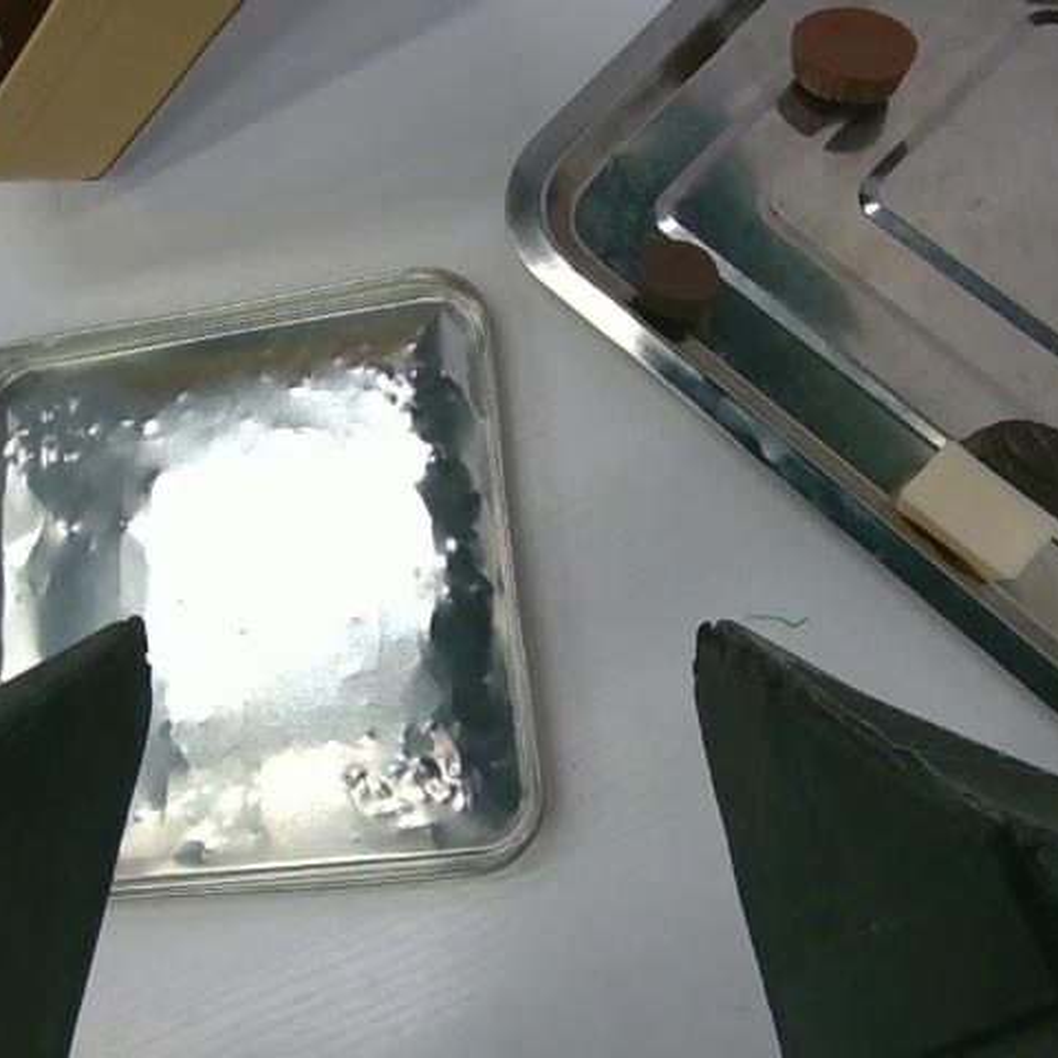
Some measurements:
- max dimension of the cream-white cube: 36 mm
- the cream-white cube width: 23 mm
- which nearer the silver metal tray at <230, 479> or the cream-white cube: the cream-white cube
